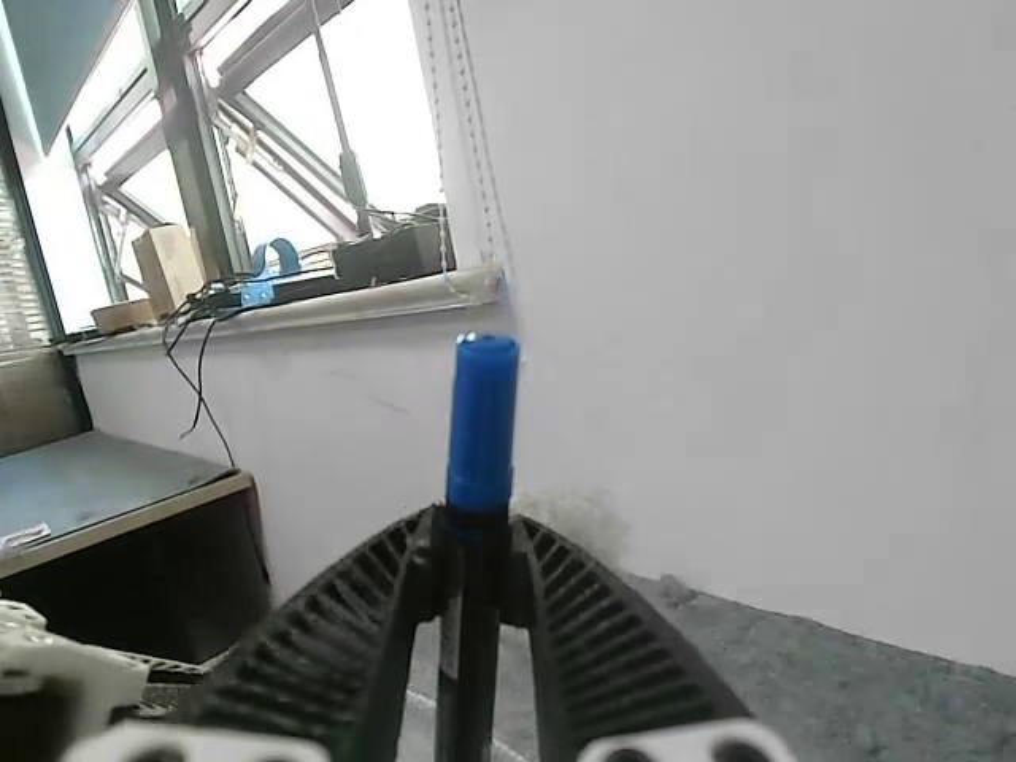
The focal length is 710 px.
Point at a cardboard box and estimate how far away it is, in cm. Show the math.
Position in the image: (164, 267)
Edges: (142, 277), (200, 261)
Size in the image = sqrt((200 - 142)^2 + (277 - 261)^2) = 60 px
Real size: about 12.7 cm
Depth = focal length * real size / size in the image = 710 * 12.7 / 60 = 150.3 cm
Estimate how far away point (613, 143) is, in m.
0.54
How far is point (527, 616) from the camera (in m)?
0.11
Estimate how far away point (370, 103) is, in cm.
106.3
